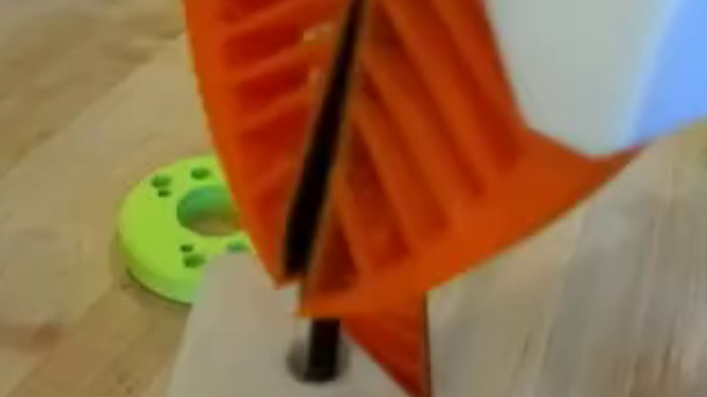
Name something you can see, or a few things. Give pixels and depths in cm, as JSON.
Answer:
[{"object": "thin dark screw", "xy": [322, 341], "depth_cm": 14.3}]

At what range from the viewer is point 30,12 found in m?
0.561

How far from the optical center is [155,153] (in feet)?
1.494

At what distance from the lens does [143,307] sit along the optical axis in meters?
0.373

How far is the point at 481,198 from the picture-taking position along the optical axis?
121 millimetres

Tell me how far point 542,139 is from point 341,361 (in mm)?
56

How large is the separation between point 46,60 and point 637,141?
480 millimetres

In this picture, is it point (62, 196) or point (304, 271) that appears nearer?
point (304, 271)

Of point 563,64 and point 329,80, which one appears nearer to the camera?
point 563,64

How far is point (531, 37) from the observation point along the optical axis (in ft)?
0.331

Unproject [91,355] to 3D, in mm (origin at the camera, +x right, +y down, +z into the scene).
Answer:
(-106, 64, 352)

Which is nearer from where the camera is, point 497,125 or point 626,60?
point 626,60

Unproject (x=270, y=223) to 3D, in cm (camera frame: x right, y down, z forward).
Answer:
(-1.5, 0.5, 15.6)

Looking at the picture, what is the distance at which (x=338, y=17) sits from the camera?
0.136 m

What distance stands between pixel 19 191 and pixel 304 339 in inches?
12.23

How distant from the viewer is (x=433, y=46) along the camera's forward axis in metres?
0.123

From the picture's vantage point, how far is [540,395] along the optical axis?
0.347 meters

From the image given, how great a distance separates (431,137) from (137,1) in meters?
0.501
